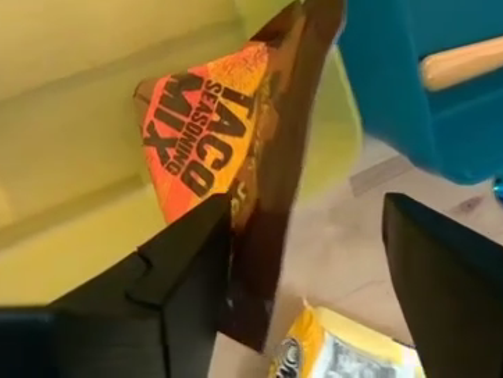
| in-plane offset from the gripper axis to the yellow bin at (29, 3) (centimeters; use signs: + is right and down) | [-10.6, -4.3] |
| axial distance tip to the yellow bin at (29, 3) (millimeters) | 88 |
